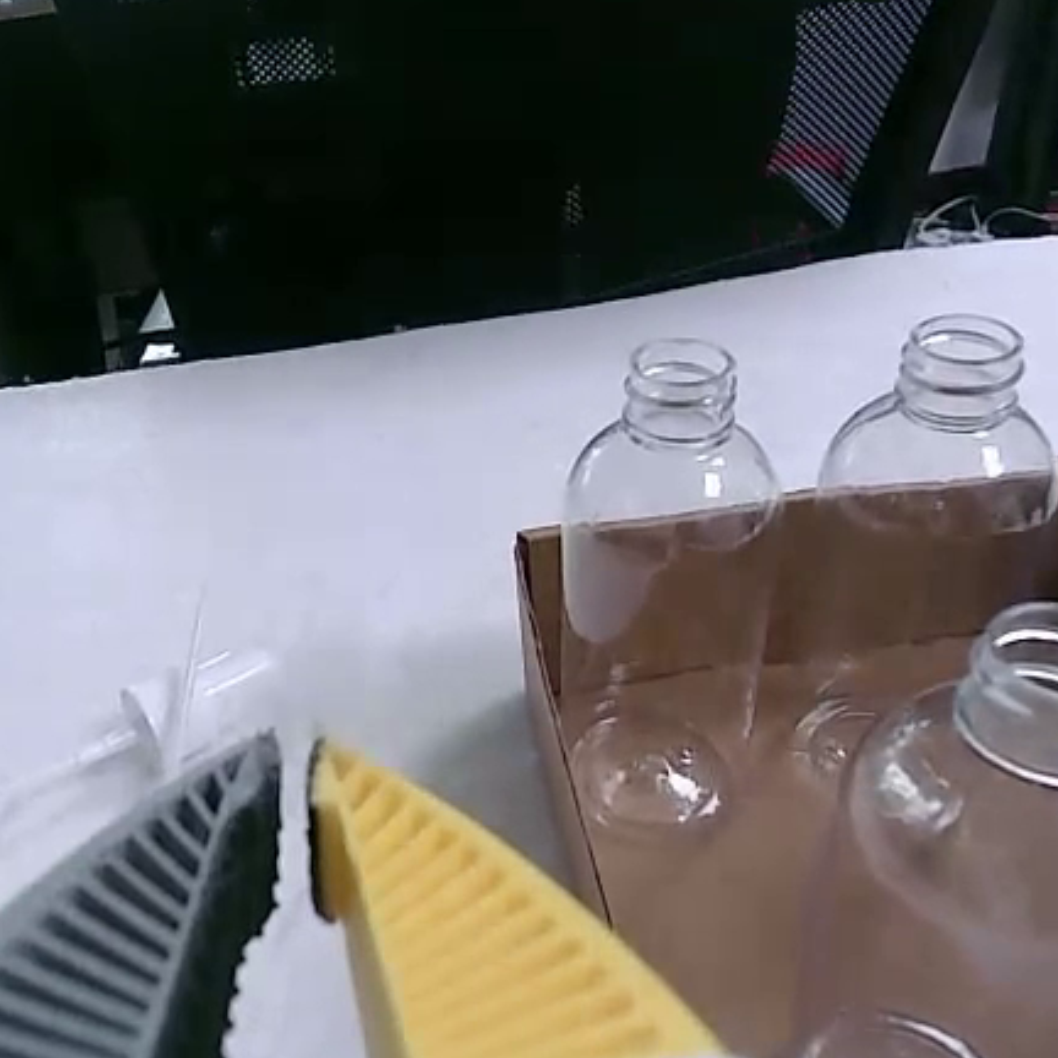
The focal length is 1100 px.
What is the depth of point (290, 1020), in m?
0.24
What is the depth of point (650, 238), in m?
0.67
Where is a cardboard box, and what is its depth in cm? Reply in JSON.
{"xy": [711, 904], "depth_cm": 24.3}
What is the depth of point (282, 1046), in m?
0.23
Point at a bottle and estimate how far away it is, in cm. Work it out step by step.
Location: (672, 493)
Edges: (564, 576), (769, 593)
Size in the image = √((769 − 564)² + (593 − 576)²) = 206 px
Real size ≈ 4.1 cm
Depth = focal length × real size ÷ size in the image = 1100 × 4.1 ÷ 206 = 21.9 cm
